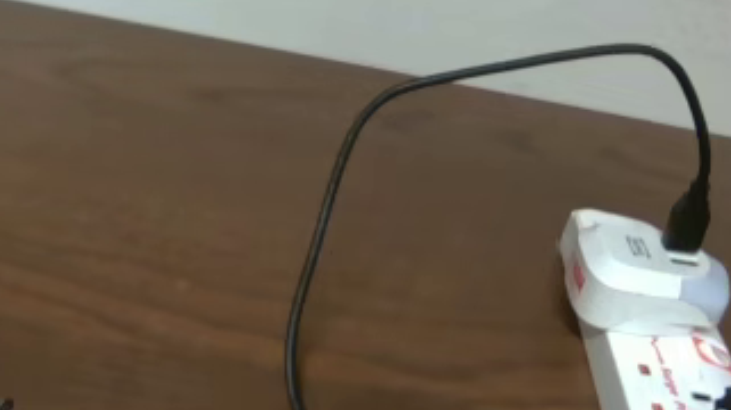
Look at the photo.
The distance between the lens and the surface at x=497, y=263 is 428mm.
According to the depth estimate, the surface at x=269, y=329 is 352mm from the camera.
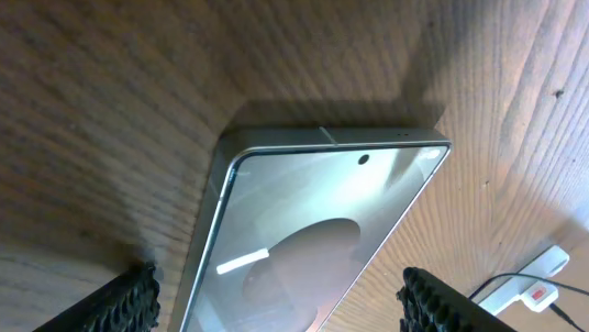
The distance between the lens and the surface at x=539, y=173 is 248mm.
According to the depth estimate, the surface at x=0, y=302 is 79mm from the camera.
